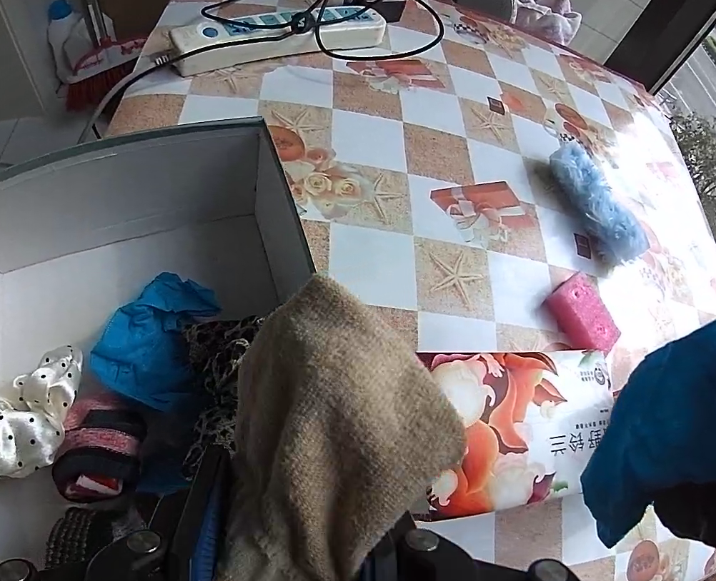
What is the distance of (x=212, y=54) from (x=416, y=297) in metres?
0.288

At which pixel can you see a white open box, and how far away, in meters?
(120, 197), 0.243 meters

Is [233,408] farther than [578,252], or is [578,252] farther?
[578,252]

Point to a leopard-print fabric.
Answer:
(220, 361)

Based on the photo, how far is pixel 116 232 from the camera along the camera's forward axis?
270mm

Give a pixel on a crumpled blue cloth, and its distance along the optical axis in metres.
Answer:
(148,340), 0.234 metres

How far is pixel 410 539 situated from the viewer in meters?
0.075

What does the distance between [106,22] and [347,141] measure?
0.990 m

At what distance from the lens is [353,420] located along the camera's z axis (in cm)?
7.8

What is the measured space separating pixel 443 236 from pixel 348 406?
291 mm

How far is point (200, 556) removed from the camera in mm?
68

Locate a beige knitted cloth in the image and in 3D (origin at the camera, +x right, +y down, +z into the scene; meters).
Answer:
(334, 447), at (-0.004, 0.029, 0.078)

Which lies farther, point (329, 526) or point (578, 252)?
point (578, 252)

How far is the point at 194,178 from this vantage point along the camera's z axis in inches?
10.07

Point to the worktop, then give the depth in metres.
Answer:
(406, 147), 0.386 metres

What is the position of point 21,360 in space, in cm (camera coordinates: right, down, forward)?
(-22.3, 4.1, 22.8)

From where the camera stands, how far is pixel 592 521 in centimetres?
29.0

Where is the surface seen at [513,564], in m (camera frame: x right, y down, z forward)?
(0.122, 0.190, 0.260)

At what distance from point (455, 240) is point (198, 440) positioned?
25.7 cm

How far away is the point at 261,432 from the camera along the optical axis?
0.087 m

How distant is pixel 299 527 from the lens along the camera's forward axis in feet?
0.240

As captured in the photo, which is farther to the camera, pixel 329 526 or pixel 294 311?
pixel 294 311
